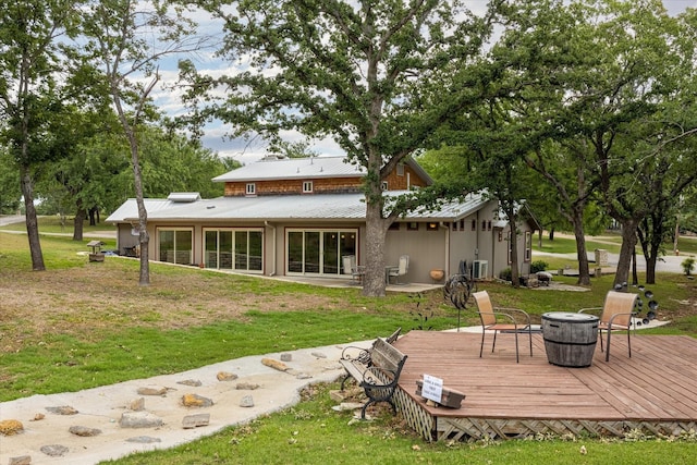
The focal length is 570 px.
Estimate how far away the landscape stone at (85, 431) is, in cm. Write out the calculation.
Edges: (68, 429), (100, 433)
True span ≈ 34.1 cm
Span in pixels = √((100 - 68)² + (433 - 429)²) = 32 px
Distance = focal length · true span / span in pixels = 570 · 34.1 / 32 = 607.4 cm
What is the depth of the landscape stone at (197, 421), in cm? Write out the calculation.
Edges: (181, 422), (209, 419)
True span ≈ 31.6 cm
Span in pixels = √((209 - 181)² + (422 - 419)²) = 28 px
Distance = focal length · true span / span in pixels = 570 · 31.6 / 28 = 643.3 cm
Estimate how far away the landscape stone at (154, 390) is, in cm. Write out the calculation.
Edges: (137, 391), (167, 391)
True span ≈ 40.7 cm
Span in pixels = 167 - 137 = 30 px
Distance = focal length · true span / span in pixels = 570 · 40.7 / 30 = 773.3 cm
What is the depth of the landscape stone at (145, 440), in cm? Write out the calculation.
Edges: (126, 440), (161, 440)
True span ≈ 35.9 cm
Span in pixels = 161 - 126 = 35 px
Distance = focal length · true span / span in pixels = 570 · 35.9 / 35 = 584.7 cm
